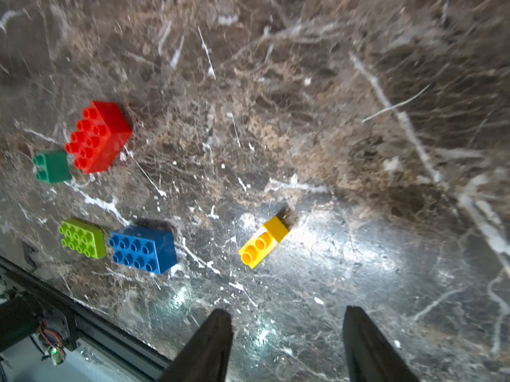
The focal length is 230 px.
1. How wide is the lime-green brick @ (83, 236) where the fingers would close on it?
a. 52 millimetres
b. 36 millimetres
b. 36 millimetres
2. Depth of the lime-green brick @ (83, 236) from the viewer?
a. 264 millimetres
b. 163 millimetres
a. 264 millimetres
